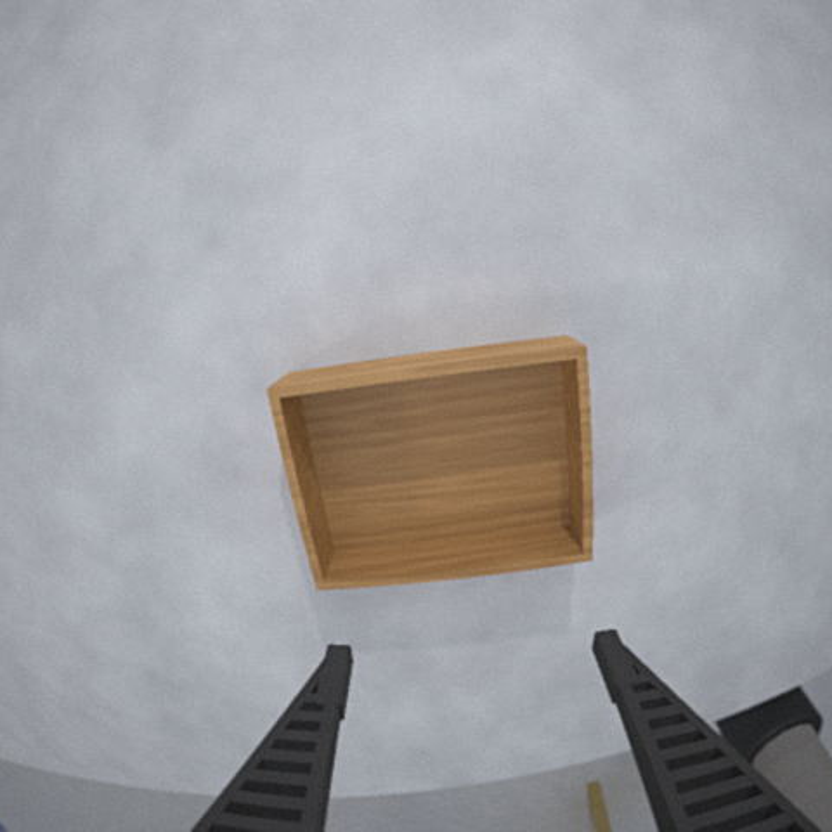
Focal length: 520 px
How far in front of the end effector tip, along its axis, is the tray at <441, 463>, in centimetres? Approx. 13.7 cm.
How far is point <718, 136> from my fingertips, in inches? Approx. 10.3 in.
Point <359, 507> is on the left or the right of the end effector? Left.
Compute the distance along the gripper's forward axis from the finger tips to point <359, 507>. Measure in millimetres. Approx. 137 mm.
